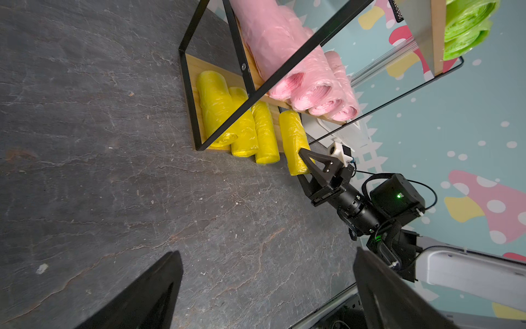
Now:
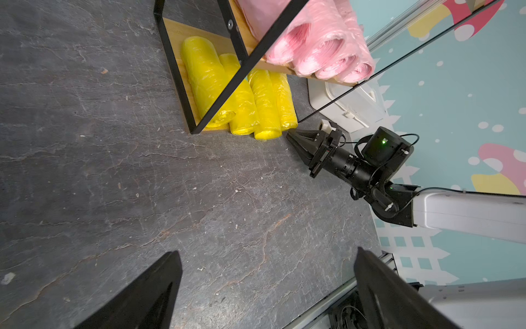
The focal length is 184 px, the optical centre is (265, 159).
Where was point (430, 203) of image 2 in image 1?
moved
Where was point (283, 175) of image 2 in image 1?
[278, 192]
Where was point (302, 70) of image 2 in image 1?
[297, 106]
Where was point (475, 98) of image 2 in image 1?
[443, 130]
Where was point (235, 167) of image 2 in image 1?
[236, 182]
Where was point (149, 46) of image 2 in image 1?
[168, 74]
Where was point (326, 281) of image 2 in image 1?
[316, 294]
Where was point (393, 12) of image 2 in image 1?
[373, 55]
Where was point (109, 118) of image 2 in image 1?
[132, 134]
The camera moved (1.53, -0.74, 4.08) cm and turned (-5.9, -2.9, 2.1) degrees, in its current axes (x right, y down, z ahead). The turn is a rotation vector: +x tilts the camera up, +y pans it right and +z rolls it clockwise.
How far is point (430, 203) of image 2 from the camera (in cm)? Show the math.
Match in image 1: it moved, so can't triangulate
Depth by eye ≈ 30.1 cm
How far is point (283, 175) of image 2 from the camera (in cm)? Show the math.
Match in image 1: (278, 192)
Lens distortion: small
With the camera's turn undone = (278, 192) rotated by (5.9, 2.9, -2.1) degrees = (288, 172)
Disparity in x = 288 − 283 = 5 px, too small to triangulate
Depth by eye ≈ 40.0 cm
